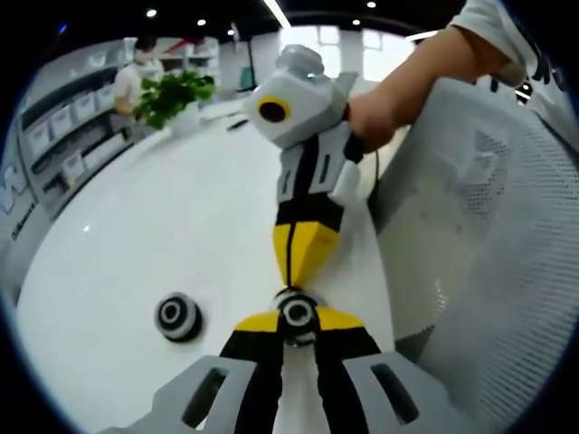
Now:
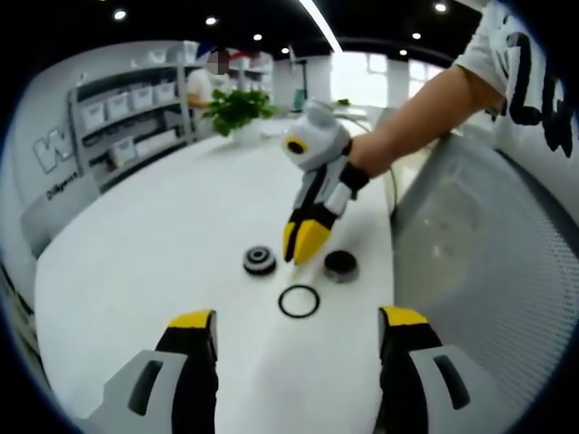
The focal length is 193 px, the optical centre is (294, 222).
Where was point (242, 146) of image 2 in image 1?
[181, 136]
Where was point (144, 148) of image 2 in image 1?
[93, 160]
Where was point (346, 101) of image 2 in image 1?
hidden
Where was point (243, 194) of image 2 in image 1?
[168, 201]
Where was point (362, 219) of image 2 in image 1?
hidden
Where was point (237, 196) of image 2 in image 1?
[161, 205]
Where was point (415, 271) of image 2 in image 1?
[420, 290]
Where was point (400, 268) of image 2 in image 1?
[395, 283]
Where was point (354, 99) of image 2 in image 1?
hidden
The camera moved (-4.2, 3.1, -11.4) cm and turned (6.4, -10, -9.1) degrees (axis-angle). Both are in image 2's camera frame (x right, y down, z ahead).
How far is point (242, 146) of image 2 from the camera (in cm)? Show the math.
In image 1: (181, 136)
Lens distortion: too large to triangulate
Estimated depth ~ 86.6 cm
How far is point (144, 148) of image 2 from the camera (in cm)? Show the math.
In image 1: (93, 160)
Lens distortion: too large to triangulate
Estimated depth ~ 173.5 cm
